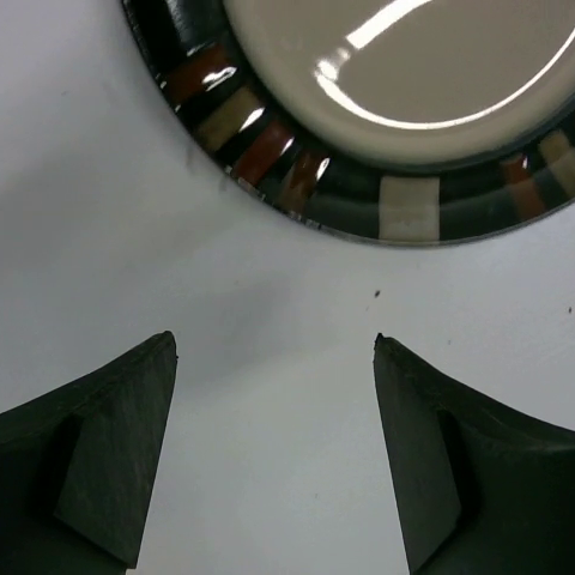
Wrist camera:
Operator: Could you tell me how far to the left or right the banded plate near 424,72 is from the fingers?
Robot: Around 5.8 centimeters right.
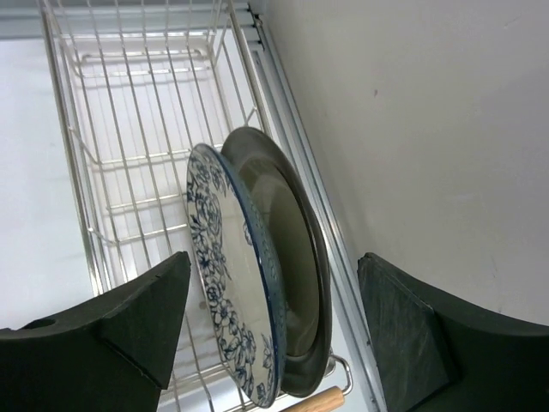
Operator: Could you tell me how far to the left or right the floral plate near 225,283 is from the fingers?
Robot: Around 5.2 centimeters left.
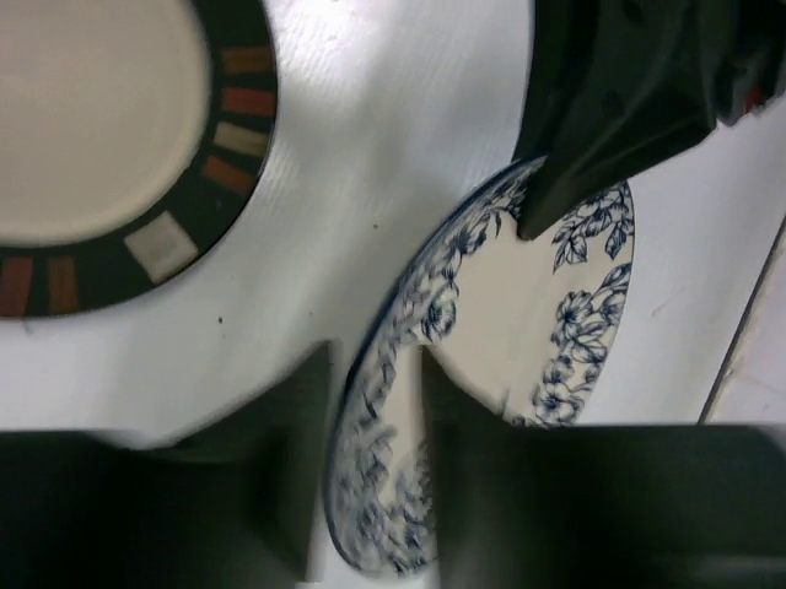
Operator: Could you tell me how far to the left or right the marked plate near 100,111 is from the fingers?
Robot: Around 13.3 centimeters left.
